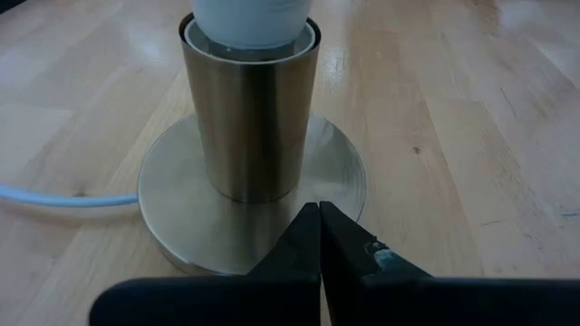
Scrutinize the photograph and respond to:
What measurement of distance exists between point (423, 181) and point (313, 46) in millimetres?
102

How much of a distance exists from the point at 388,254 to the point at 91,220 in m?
0.122

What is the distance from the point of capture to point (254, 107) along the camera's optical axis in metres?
0.091

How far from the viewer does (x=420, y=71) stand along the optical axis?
23.0 cm

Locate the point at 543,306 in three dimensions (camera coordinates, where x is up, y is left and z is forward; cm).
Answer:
(-1.8, -3.2, 3.7)

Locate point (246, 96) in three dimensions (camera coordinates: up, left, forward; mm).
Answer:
(21, 14, 87)

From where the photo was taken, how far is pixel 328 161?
0.148 m

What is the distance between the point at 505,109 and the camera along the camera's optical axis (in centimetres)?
20.6

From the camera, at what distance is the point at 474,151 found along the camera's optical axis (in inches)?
6.85

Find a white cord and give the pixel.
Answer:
(54, 200)

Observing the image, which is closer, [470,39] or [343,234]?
[343,234]

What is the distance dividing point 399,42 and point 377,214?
0.189 m

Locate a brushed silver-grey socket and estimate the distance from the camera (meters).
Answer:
(249, 108), 0.091 meters

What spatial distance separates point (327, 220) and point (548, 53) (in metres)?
0.314

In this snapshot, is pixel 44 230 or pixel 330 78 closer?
pixel 44 230

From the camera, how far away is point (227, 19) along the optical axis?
3.03 inches

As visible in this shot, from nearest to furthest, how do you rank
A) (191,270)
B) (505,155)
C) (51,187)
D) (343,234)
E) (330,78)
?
(343,234)
(191,270)
(51,187)
(505,155)
(330,78)

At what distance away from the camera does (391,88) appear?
0.691 feet

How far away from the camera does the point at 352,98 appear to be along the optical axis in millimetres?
200
